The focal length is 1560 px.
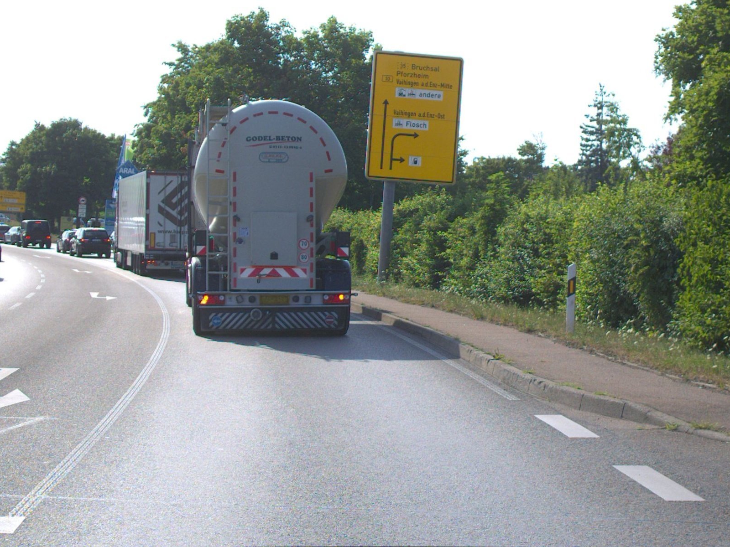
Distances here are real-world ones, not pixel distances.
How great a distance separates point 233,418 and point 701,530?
5.89 meters

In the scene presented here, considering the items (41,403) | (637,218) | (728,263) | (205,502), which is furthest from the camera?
(637,218)

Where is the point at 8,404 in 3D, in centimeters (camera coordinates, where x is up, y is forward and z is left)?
(-121, 1465, 334)

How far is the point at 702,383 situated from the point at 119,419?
233 inches

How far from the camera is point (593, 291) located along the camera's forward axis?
24.8 m

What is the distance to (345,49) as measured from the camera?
250ft

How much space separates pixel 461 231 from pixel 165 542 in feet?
98.4

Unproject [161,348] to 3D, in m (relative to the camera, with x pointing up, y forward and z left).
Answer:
(-1.06, 22.52, 2.93)

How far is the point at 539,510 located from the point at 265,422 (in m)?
4.55

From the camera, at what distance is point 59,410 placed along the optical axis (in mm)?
14095

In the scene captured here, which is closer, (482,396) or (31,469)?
(31,469)

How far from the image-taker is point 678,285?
21.6 metres

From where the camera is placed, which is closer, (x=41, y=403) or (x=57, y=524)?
(x=57, y=524)

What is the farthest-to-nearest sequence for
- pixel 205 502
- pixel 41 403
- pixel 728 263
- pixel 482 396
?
pixel 728 263 > pixel 482 396 > pixel 41 403 > pixel 205 502

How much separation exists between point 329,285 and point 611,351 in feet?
19.6

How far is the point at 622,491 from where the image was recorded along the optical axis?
1005 centimetres

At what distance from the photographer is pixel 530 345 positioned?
2154cm

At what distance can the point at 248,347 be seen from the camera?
896 inches

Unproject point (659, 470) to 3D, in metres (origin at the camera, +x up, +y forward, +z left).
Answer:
(-1.37, 10.96, -2.06)

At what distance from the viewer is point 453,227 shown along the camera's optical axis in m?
37.9

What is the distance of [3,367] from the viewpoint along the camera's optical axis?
1871 centimetres

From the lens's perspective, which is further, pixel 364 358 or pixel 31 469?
pixel 364 358

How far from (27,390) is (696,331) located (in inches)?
341
